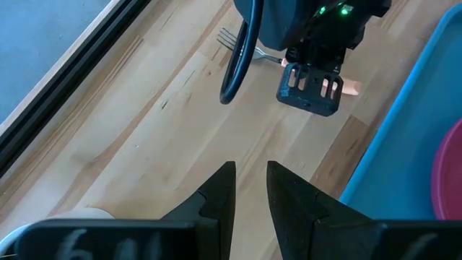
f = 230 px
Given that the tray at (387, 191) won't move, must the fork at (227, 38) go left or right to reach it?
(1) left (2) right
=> (2)
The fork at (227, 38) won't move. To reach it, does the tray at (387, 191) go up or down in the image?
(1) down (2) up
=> (2)
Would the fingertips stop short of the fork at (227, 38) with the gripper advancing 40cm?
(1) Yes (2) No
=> (2)
